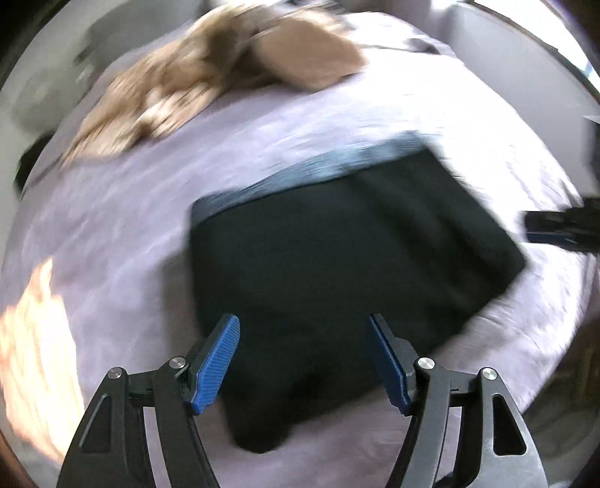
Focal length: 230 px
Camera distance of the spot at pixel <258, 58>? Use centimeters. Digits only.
30.5
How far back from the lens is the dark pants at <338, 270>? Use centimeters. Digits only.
17.1
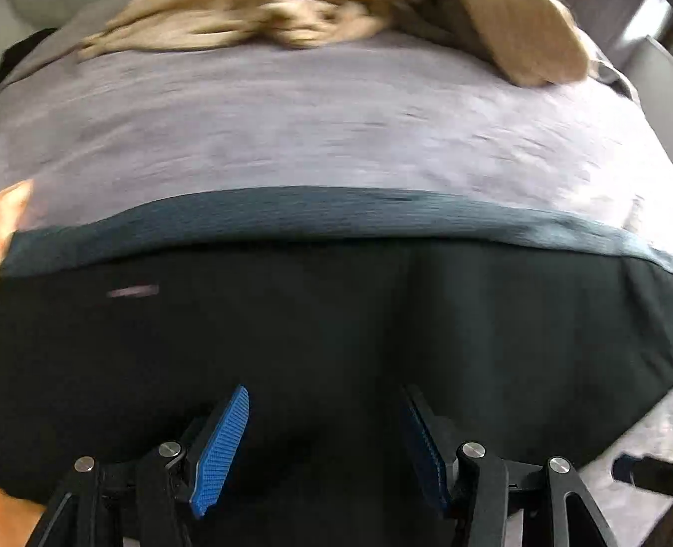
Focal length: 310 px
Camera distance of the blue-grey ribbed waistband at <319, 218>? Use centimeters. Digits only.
15.3
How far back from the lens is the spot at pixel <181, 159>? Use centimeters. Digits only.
18.3
